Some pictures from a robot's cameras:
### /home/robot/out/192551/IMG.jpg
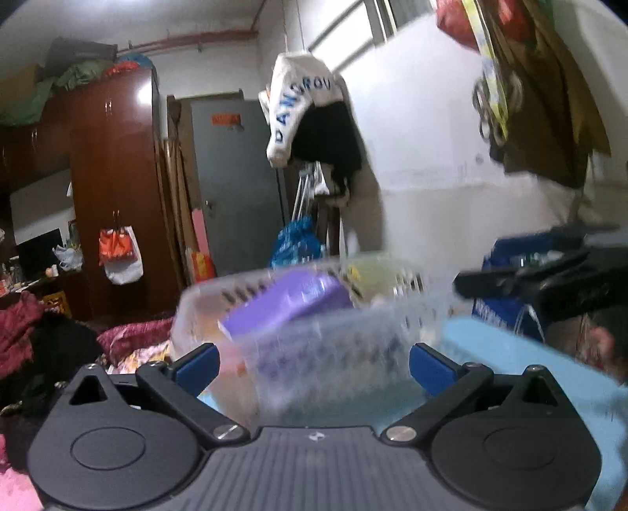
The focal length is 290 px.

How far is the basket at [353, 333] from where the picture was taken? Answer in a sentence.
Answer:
I'd estimate 0.24 m.
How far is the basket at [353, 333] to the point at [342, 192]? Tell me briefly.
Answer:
Roughly 1.32 m in a straight line.
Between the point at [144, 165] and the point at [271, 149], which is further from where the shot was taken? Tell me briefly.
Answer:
Looks like the point at [144, 165].
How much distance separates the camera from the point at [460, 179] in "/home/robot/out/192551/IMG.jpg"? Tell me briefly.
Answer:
0.86 m or so.
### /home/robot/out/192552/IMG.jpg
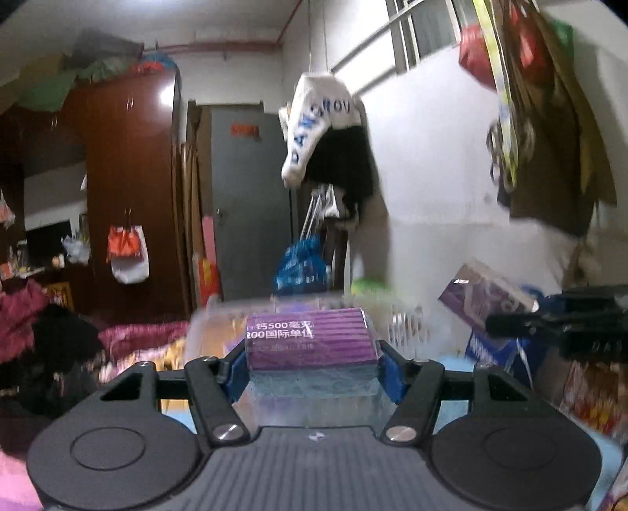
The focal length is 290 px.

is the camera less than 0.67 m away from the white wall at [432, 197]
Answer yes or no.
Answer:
no
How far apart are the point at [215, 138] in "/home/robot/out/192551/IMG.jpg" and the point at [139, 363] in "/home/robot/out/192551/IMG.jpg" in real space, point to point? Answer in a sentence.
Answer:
The distance is about 2.17 m.
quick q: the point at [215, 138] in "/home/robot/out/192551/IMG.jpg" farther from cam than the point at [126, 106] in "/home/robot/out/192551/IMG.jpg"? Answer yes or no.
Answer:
yes
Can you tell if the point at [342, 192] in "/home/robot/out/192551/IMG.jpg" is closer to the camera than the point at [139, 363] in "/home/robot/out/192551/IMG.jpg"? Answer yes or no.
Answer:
no
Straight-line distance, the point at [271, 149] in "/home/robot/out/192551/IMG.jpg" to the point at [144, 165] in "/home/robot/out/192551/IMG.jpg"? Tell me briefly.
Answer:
Around 1.38 m.
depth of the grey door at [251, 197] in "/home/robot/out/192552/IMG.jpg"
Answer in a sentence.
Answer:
The camera is 2.61 m from the grey door at [251, 197] in "/home/robot/out/192552/IMG.jpg".
